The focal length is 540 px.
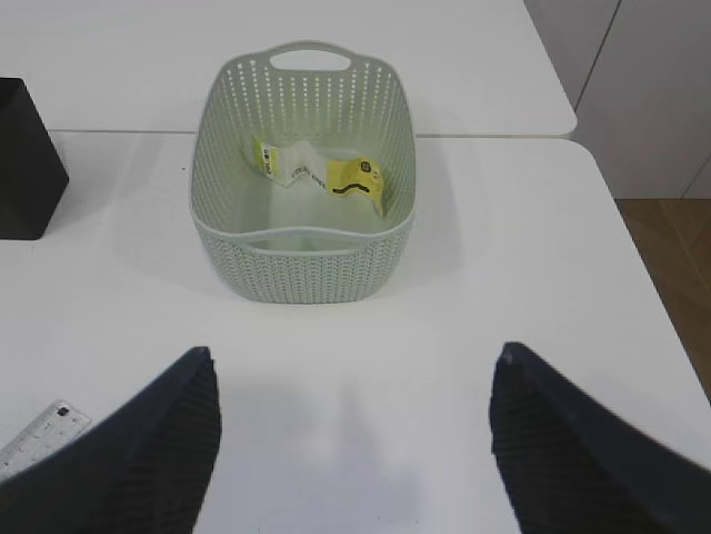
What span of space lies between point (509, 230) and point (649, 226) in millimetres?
1215

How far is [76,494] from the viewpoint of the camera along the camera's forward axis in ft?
0.221

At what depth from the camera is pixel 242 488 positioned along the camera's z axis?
327 millimetres

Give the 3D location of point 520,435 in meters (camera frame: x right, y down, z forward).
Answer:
(0.030, 0.035, 0.103)

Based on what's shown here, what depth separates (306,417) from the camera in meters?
0.356

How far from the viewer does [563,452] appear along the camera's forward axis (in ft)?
0.279

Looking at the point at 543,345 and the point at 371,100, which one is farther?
the point at 371,100

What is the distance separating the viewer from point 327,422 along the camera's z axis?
355 millimetres

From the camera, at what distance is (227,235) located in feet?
1.083

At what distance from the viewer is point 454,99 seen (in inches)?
22.96

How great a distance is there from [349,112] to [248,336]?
229mm

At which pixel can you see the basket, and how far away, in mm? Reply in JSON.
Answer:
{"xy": [306, 256], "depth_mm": 348}

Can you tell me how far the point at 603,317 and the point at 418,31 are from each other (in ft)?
1.388

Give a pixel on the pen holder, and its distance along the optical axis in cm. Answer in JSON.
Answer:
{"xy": [28, 156], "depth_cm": 41.7}

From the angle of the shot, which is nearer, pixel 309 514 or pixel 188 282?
pixel 309 514

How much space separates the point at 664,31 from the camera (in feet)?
3.639

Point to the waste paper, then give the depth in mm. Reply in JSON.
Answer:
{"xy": [356, 181], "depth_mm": 476}

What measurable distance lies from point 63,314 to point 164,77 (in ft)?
0.998

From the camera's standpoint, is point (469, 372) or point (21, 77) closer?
point (469, 372)

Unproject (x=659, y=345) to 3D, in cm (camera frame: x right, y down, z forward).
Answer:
(21.7, 7.2, 39.7)
